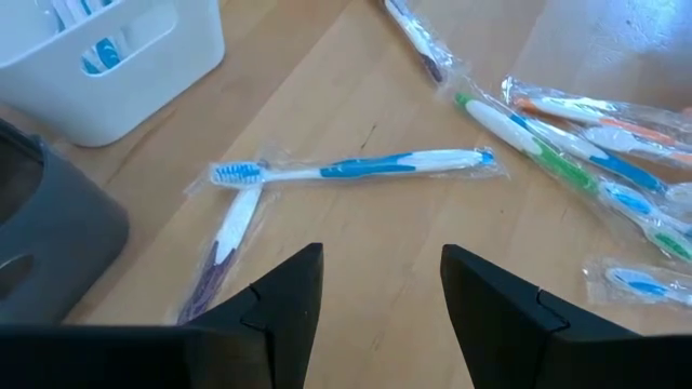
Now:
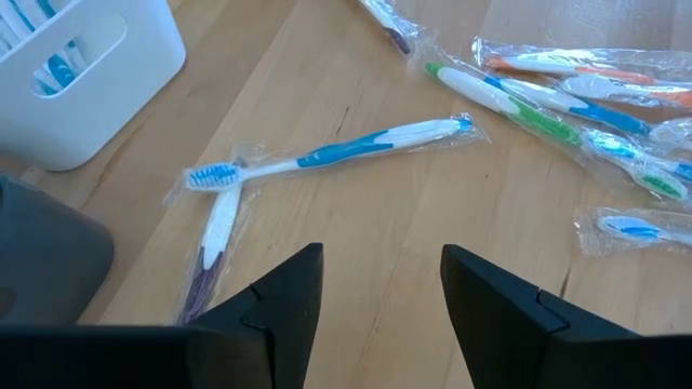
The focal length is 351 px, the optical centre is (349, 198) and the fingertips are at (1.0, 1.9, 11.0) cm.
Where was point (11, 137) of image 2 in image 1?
[49, 108]
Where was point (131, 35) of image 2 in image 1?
[178, 29]
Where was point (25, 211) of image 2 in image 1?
[58, 182]
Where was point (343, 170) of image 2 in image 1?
[364, 186]
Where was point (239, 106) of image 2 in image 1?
[270, 108]
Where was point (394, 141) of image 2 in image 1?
[416, 164]
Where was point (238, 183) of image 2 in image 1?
[260, 183]
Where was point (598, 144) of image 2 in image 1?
[615, 195]
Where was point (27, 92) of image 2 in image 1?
[74, 69]
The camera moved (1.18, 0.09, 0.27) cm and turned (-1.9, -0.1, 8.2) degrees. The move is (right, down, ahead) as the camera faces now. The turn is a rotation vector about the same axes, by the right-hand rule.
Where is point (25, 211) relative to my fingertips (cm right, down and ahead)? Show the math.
Same point in image 1: (58, 182)
Lens distortion: small
Without the rotation = (58, 182) rotated by (1.9, 0.1, -8.2) degrees = (59, 212)
Disparity in x = 59 - 25 = 34 px
Pixels from centre = 59 - 349 = -290 px
Depth = (focal length × move right - pixels from centre × move ahead) / disparity = (351 × 1.18 - (-290) × 0.27) / 34 = (414.18 - (-78.3)) / 34 = 492.48 / 34 = 14.5 cm
Right of the camera ≈ -13.6 cm
Down from the camera ≈ 0.6 cm
Offset = (right, down, depth) - fingertips = (-13.6, 0.6, 14.5) - (1.0, 1.9, 11.0) = (-14.6, -1.3, 3.5) cm
Is that point where the fingertips would close? no
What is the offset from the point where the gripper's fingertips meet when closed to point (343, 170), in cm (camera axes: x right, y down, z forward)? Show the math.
Same point in image 1: (364, 186)
Lens distortion: small
Without the rotation = (364, 186) rotated by (1.9, 0.1, -8.2) degrees = (362, 172)
Disparity in x = 362 - 343 = 19 px
Pixels from centre = 362 - 349 = 13 px
Depth = (focal length × move right - pixels from centre × move ahead) / disparity = (351 × 1.18 - 13 × 0.27) / 19 = (414.18 - 3.51) / 19 = 410.67 / 19 = 21.6 cm
Right of the camera = (x - centre x) × depth / focal length = (343 - 349) × 21.6 / 351 = -0.4 cm
Down from the camera = (y - centre y) × depth / focal length = (170 - 198) × 21.6 / 351 = -1.7 cm
Offset = (right, down, depth) - fingertips = (-0.4, -1.7, 21.6) - (1.0, 1.9, 11.0) = (-1.4, -3.6, 10.6) cm
Is that point where the fingertips would close? no
